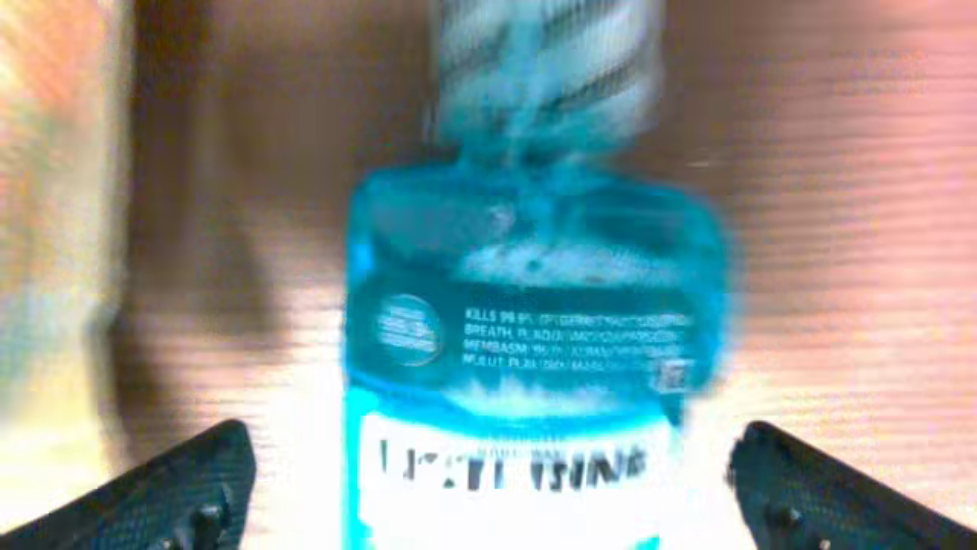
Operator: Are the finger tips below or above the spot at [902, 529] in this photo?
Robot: Above.
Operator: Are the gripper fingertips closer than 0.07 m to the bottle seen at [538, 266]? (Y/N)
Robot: Y.
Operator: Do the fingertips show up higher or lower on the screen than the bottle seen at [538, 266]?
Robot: Lower.
